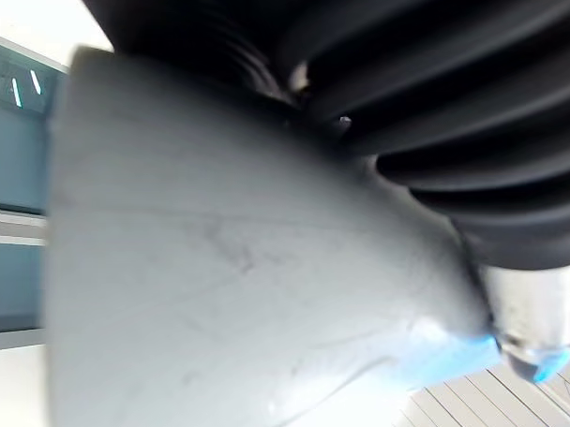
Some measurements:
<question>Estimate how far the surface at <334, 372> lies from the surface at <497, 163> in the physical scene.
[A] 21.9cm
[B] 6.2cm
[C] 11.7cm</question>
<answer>B</answer>
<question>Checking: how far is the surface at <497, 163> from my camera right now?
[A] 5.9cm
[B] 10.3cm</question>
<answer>A</answer>
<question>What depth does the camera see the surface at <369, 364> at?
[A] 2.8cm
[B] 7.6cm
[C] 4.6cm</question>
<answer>B</answer>
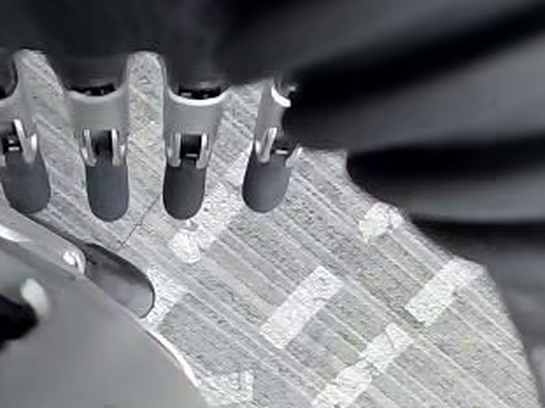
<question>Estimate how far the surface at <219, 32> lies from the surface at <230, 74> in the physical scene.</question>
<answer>0.6cm</answer>
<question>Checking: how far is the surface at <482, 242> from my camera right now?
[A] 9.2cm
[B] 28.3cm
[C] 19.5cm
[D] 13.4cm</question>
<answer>A</answer>
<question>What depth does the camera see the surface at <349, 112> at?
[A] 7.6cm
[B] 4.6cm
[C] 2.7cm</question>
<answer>A</answer>
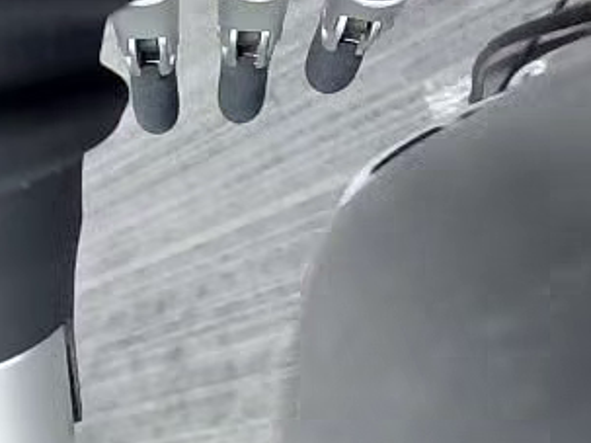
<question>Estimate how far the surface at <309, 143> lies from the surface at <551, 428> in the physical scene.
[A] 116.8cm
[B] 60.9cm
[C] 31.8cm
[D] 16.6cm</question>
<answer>B</answer>
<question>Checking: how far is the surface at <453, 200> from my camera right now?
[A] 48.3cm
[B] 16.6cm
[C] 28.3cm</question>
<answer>B</answer>
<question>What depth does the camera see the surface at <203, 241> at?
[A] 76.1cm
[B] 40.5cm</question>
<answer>A</answer>
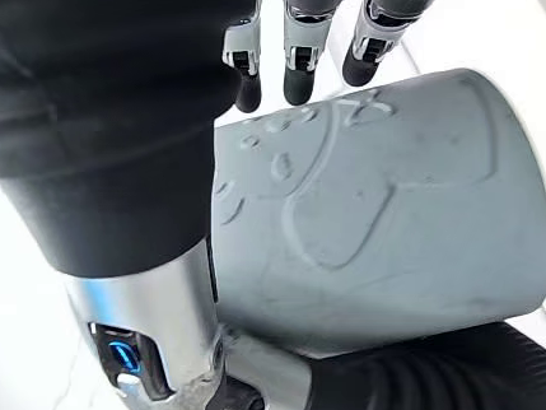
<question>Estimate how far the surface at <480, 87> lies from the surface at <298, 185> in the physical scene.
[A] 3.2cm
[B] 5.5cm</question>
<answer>B</answer>
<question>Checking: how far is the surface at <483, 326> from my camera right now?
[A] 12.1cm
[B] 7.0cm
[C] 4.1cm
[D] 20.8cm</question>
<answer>A</answer>
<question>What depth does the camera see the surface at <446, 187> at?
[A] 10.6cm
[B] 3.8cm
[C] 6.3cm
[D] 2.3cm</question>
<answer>A</answer>
